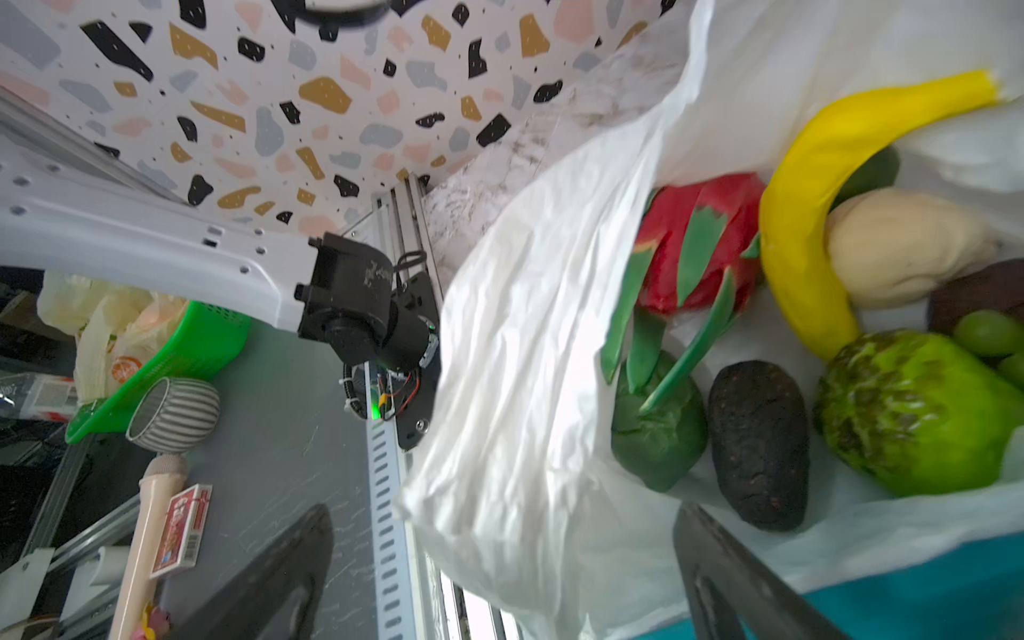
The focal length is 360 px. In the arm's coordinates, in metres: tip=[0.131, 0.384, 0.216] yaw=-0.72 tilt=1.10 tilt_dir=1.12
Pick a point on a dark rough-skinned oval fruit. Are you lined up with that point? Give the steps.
Dark rough-skinned oval fruit: at (755, 403)
Going straight down, the gripper lands at: (634, 544)
Gap right in the image ≈ 0.087 m
Gap up in the image ≈ 0.060 m
Image right, in the arm's axes = (cos(yaw), sin(yaw)) = (cos(-0.72), sin(-0.72)) = (0.752, -0.659)
Image up, in the arm's axes = (-sin(yaw), cos(yaw)) = (0.659, 0.752)
Move = gap right · image right + gap up · image up = 0.087 · (0.752, -0.659) + 0.060 · (0.659, 0.752) = (0.105, -0.012) m
New position = tip + move = (0.131, 0.384) + (0.105, -0.012) = (0.236, 0.372) m
Length of the move = √(0.105² + (-0.012)²) = 0.106 m
Lined up (within 0.02 m)? 0.106 ≥ 0.02, so no
